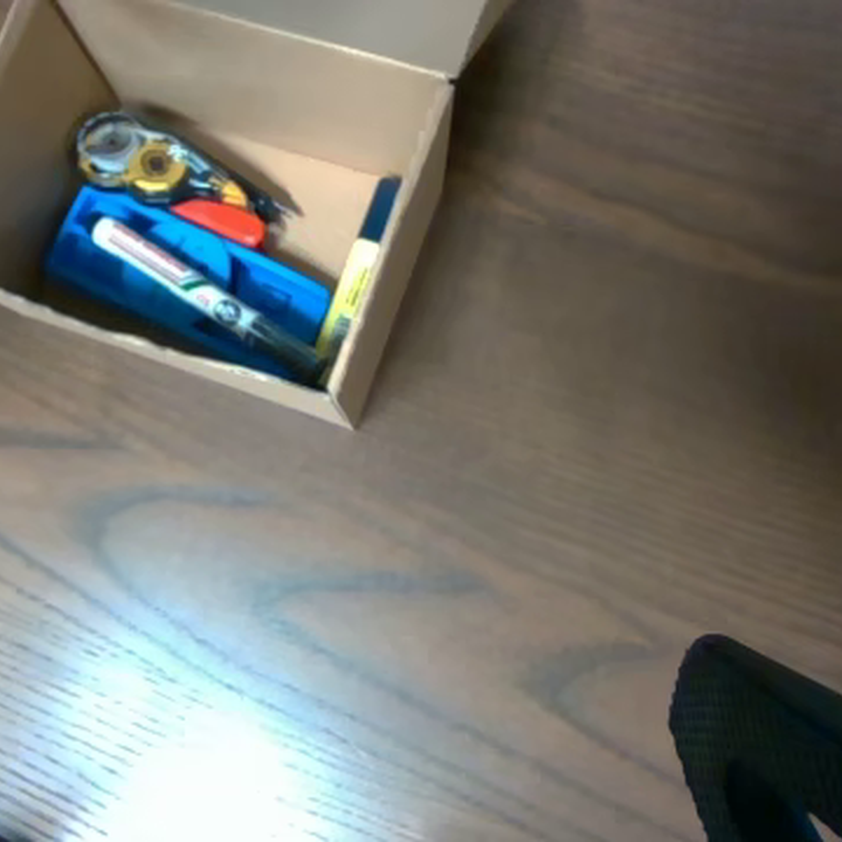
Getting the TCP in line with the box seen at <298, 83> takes 1cm to the left and 7cm up.
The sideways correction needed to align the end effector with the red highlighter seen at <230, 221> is 4cm to the left.
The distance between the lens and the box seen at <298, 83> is 34cm.
